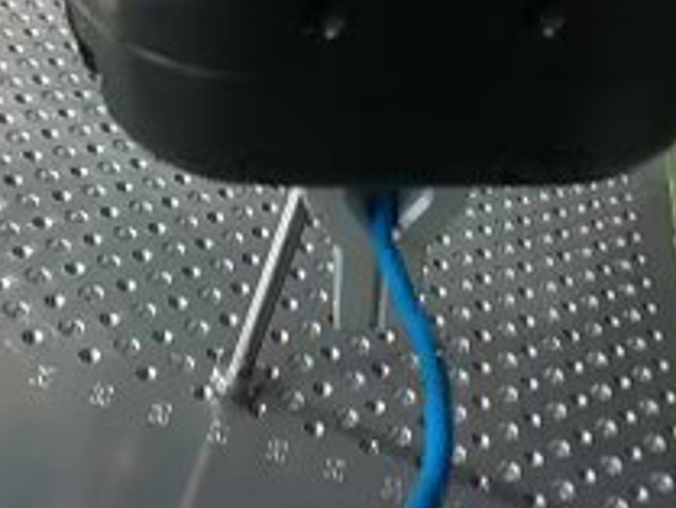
<question>Estimate the camera's range to pixel x=1, y=260. In metres, please.</question>
<answer>around 0.35 metres</answer>
<question>At what distance from the camera does pixel x=40, y=464 appear? In metres, please.</question>
<answer>around 0.29 metres</answer>
<question>What's nearer the camera in this picture, pixel x=370, y=441 or pixel x=570, y=283?</question>
<answer>pixel x=370, y=441</answer>
<question>Now determine: pixel x=98, y=412 or pixel x=509, y=415, which is farther from the camera?</question>
<answer>pixel x=509, y=415</answer>
<question>Pixel x=515, y=260 is how far from the camera? In metres, please.</question>
<answer>around 0.45 metres</answer>
<question>Give the 3D distance separating pixel x=515, y=260 and pixel x=98, y=412. In metres, please.</question>
<answer>around 0.22 metres</answer>
